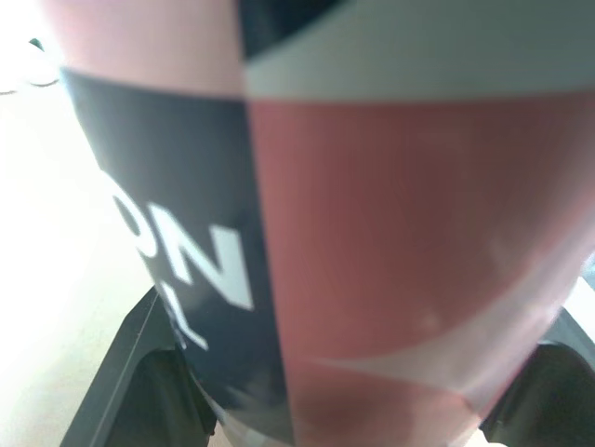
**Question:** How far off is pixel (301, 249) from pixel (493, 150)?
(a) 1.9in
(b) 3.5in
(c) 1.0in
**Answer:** c

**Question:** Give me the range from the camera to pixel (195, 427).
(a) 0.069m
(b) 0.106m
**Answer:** a

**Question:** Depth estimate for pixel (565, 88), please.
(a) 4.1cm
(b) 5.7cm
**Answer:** a

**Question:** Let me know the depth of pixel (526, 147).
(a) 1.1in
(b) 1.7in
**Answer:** b

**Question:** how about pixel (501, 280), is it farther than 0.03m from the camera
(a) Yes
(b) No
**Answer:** a

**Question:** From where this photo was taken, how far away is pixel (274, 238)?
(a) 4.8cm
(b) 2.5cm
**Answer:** a

